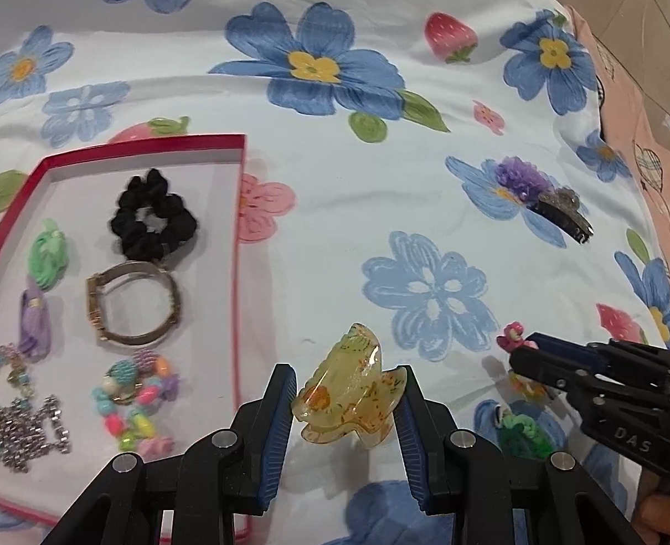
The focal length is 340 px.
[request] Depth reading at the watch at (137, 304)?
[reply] I'd say 18.6 cm.
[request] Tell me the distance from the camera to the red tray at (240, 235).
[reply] Estimated at 23.5 cm.
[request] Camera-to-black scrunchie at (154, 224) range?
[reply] Estimated at 21.4 cm.
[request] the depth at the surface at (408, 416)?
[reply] It's 9.0 cm away.
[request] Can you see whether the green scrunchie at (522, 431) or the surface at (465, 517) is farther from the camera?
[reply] My answer is the green scrunchie at (522, 431).
